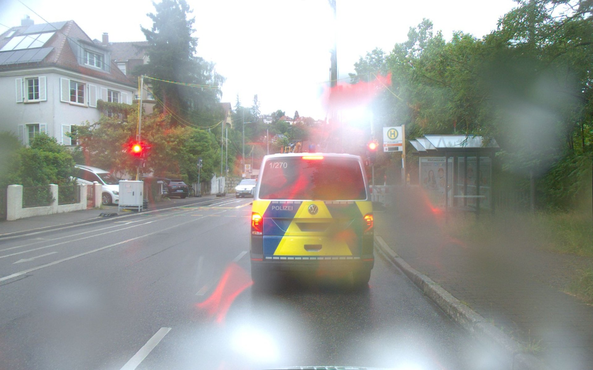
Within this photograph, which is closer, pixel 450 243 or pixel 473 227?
pixel 450 243

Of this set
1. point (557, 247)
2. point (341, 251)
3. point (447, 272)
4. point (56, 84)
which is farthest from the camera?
point (56, 84)

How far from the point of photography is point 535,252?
10.1m

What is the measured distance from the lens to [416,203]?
885 inches

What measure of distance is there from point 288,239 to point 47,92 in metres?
32.3

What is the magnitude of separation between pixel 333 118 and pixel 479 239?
45959 mm

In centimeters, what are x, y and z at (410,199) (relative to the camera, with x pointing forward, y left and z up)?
(2300, -504, -78)

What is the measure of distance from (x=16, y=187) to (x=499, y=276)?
1601cm

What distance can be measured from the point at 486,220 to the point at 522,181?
1056cm

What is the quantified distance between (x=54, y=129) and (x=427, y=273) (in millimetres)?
32116

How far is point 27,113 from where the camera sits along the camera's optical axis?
112 ft

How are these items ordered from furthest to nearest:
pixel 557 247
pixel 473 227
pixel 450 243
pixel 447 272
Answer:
pixel 473 227 > pixel 450 243 > pixel 557 247 > pixel 447 272

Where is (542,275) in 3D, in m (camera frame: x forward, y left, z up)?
(7.78, -3.76, -1.39)

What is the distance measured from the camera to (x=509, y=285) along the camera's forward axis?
6.77 meters

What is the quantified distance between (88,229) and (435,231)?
411 inches

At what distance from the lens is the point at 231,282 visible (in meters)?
7.62

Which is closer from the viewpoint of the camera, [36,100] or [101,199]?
[101,199]

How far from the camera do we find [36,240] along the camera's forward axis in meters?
12.3

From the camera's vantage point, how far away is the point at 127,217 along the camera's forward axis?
20109 millimetres

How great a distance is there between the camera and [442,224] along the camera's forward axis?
1536 centimetres

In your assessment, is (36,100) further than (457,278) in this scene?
Yes

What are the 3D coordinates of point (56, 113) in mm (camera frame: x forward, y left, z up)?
(33661, 16568, 4430)

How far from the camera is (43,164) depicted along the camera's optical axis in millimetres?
19416
